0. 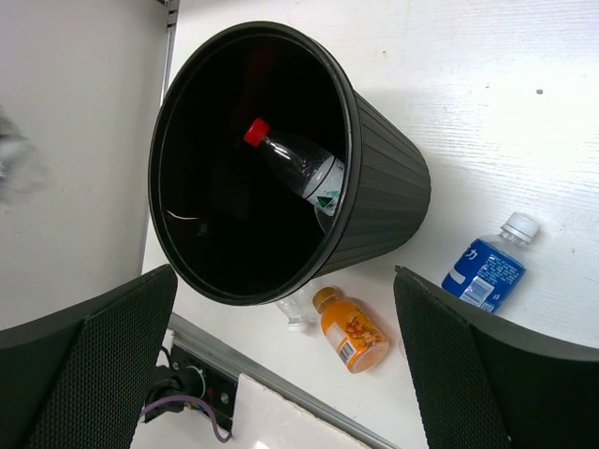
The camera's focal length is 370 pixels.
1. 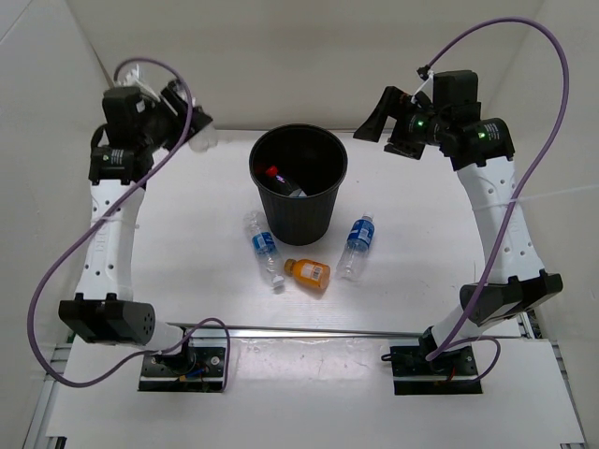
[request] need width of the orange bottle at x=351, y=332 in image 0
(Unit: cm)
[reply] approx. 6.3 cm
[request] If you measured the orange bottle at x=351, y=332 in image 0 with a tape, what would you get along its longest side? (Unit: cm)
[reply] approx. 12.5 cm
